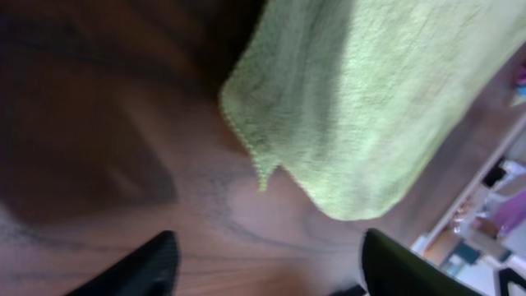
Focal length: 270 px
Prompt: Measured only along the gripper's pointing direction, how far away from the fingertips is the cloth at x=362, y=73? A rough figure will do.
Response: 7 cm.

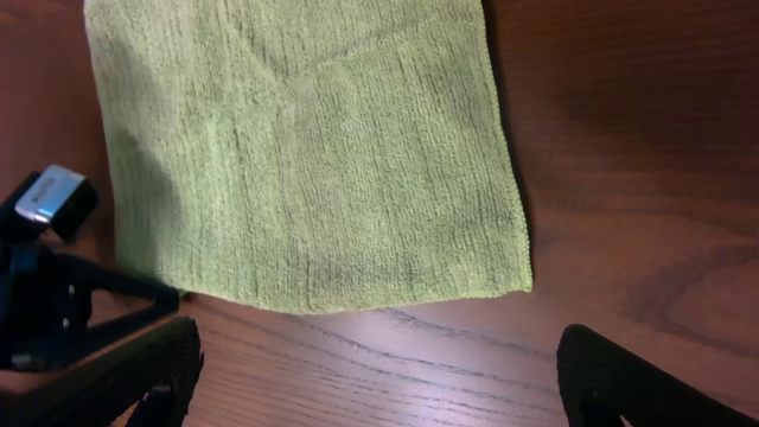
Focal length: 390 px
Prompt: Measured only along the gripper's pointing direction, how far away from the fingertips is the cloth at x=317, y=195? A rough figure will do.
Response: 16 cm.

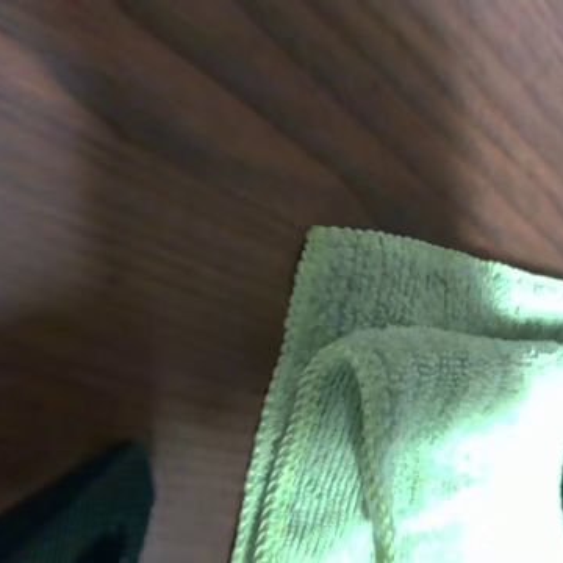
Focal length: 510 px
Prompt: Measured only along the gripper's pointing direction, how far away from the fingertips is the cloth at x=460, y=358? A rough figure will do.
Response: 3 cm.

